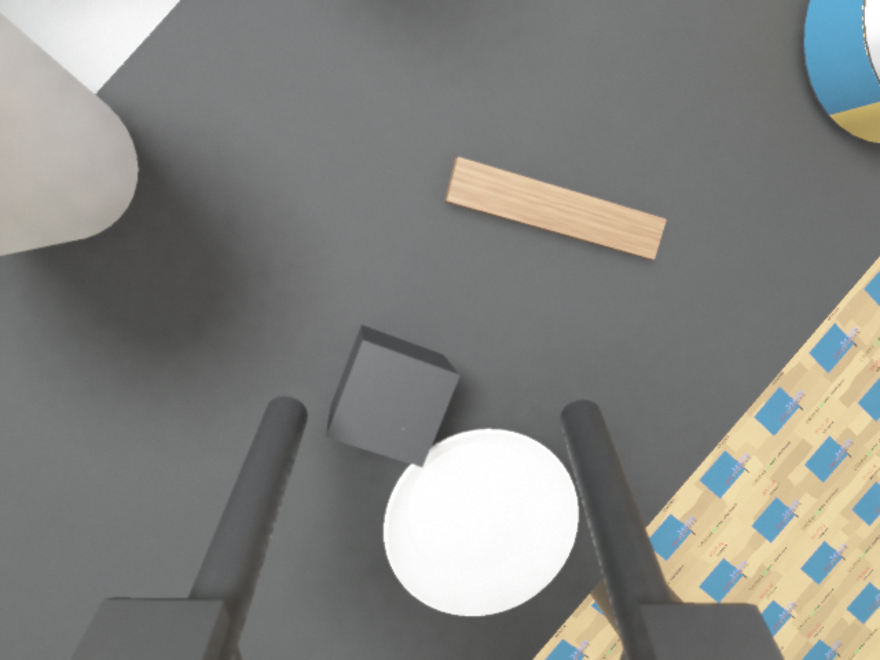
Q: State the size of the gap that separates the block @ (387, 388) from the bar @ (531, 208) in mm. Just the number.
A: 55
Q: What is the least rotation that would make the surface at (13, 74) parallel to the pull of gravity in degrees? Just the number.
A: 6
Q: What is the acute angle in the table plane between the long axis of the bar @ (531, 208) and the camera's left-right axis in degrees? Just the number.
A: 15
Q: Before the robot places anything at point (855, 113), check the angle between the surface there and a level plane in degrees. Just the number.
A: 90
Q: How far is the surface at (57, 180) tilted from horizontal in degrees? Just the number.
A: 84
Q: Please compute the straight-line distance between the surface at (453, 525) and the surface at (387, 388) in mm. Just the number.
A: 80
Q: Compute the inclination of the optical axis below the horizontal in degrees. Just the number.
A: 77
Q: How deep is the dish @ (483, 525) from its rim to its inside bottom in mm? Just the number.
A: 14
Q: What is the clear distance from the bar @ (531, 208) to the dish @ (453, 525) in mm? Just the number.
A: 78
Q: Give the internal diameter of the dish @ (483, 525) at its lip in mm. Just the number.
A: 75
